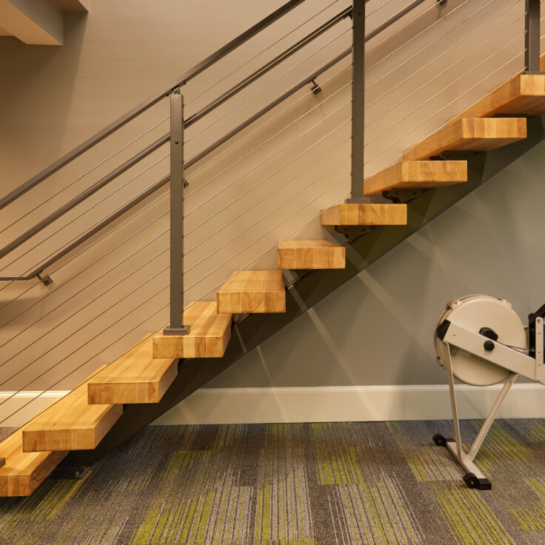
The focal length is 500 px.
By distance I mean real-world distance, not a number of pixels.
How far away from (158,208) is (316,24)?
138cm

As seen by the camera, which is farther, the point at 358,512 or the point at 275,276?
the point at 275,276

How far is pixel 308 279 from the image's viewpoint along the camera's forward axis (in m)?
2.39

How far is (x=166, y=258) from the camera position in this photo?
2.89m

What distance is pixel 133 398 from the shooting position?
183cm

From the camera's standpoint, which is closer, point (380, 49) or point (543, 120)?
point (543, 120)

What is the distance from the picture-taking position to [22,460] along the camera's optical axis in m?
2.09

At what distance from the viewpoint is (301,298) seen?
239cm

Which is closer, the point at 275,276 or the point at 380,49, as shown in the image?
the point at 275,276

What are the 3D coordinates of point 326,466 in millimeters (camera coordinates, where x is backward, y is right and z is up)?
(-2391, 255, -920)

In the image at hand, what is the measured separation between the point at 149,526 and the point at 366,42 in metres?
2.69

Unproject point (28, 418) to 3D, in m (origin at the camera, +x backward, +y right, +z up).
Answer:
(-2.95, -1.43, -0.85)

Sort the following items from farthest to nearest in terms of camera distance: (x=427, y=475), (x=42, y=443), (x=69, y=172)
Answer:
(x=69, y=172), (x=427, y=475), (x=42, y=443)

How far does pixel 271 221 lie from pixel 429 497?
162cm

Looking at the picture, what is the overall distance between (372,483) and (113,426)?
3.93 ft

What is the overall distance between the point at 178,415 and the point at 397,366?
1325 millimetres

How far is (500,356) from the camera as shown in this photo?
2.33m

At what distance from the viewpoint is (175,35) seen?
2.86 m

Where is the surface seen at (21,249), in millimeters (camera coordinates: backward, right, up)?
(-2873, -1436, 133)

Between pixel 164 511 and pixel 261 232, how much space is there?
1533mm

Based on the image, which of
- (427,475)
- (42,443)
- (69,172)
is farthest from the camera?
(69,172)

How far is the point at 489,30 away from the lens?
2910 millimetres

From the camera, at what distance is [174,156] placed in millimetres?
1935
